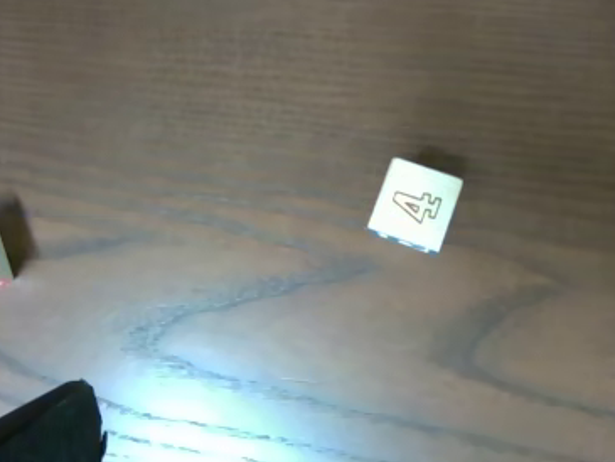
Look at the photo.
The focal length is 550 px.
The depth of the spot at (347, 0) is 25.4 centimeters.
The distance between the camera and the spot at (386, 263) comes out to 24.0 centimeters.
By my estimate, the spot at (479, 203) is 23.5 centimeters from the camera.
